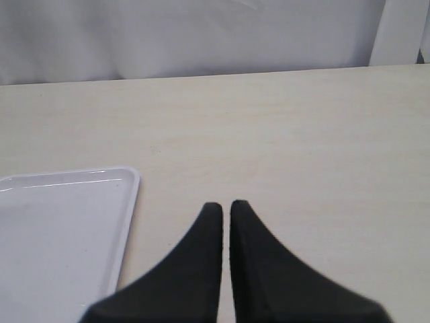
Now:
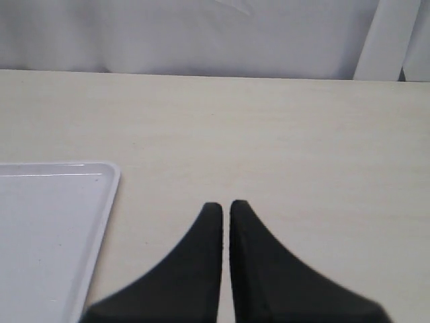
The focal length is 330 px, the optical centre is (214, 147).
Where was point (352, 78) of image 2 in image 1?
[368, 64]
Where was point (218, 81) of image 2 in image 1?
[230, 78]
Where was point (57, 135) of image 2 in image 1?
[76, 144]
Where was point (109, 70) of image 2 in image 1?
[123, 77]
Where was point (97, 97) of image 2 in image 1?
[112, 104]
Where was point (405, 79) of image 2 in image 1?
[423, 61]
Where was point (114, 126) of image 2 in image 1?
[131, 131]
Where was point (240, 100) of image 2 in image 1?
[254, 96]
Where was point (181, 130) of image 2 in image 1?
[196, 131]
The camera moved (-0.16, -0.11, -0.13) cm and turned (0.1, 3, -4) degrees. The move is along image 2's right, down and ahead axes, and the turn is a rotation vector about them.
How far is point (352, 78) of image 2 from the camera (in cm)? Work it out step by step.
In image 1: (368, 64)
Lens distortion: small
Corrected for the turn = (368, 64) rotated by (-0.1, -3, 4) degrees = (353, 77)
Parallax in x = 353 - 352 = 1 px, too small to triangulate
Estimated depth ~ 70.5 cm
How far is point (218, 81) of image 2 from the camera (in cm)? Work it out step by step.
In image 1: (230, 78)
Lens distortion: small
Corrected for the turn = (230, 78) rotated by (-0.1, -3, 4) degrees = (217, 79)
Parallax in y = 79 - 81 = -2 px, too small to triangulate
Estimated depth ~ 67.6 cm
